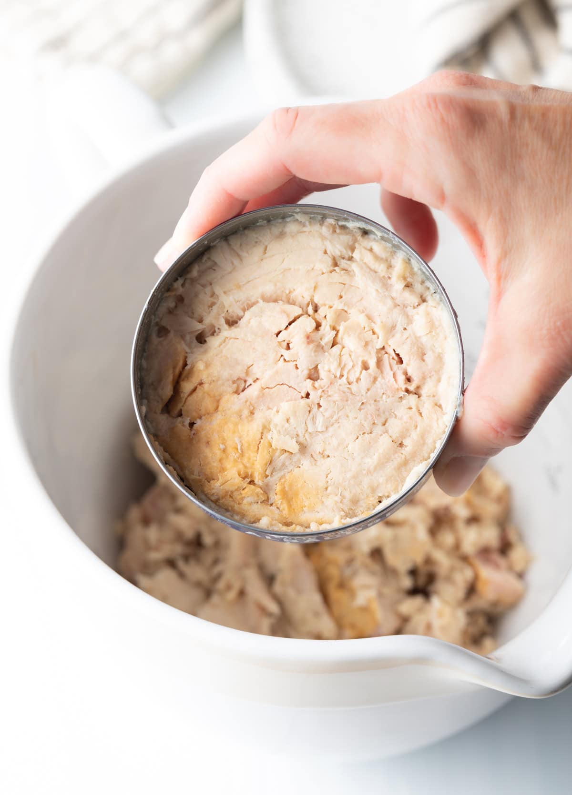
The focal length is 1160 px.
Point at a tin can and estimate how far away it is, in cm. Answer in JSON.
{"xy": [186, 264], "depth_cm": 30.1}
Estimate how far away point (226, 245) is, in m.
0.30
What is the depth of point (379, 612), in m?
0.36
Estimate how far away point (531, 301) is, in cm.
27.3
